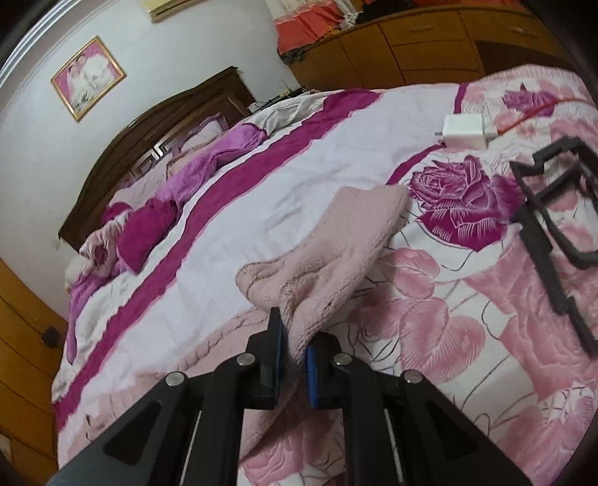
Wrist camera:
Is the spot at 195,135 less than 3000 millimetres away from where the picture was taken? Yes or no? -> Yes.
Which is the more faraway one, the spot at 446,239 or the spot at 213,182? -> spot at 213,182
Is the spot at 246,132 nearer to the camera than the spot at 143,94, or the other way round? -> spot at 246,132
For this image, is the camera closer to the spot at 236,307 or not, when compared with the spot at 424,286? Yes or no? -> No.
